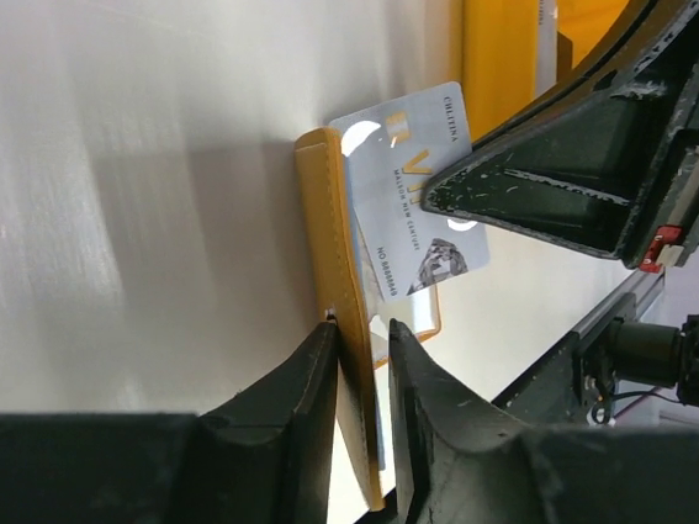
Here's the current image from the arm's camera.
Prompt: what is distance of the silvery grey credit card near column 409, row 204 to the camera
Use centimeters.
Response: I'd estimate 20.5 centimeters.

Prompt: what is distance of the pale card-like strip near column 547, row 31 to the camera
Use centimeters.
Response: I'd estimate 28.0 centimeters.

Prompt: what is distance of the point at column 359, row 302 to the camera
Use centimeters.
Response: I'd estimate 12.9 centimeters.

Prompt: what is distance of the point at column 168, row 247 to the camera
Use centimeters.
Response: I'd estimate 14.9 centimeters.

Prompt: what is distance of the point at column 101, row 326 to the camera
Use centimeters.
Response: I'd estimate 13.6 centimeters.

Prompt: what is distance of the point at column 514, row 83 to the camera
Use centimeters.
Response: I'd estimate 23.2 centimeters.

